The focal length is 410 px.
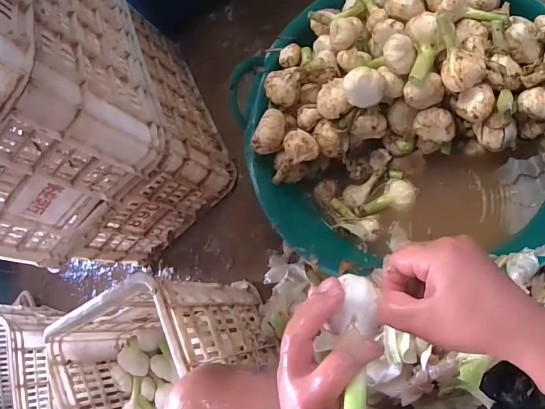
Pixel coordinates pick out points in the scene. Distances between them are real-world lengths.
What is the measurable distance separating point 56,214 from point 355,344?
528mm

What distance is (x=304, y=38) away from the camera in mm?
669

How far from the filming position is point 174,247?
912 mm

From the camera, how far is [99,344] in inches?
31.67

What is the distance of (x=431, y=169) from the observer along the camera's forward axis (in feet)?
2.002

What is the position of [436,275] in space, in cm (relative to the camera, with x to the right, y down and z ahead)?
(10.2, 4.5, 23.8)

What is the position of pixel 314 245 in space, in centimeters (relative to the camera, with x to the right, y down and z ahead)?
(5.8, 5.7, 56.6)

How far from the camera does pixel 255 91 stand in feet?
2.285

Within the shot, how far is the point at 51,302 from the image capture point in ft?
3.707

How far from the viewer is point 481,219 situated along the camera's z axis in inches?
22.58

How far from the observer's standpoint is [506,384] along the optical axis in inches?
9.96

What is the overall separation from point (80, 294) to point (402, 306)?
106.1cm

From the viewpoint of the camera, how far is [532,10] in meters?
0.497

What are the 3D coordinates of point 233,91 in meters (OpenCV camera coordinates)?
(-0.070, -0.186, 0.664)
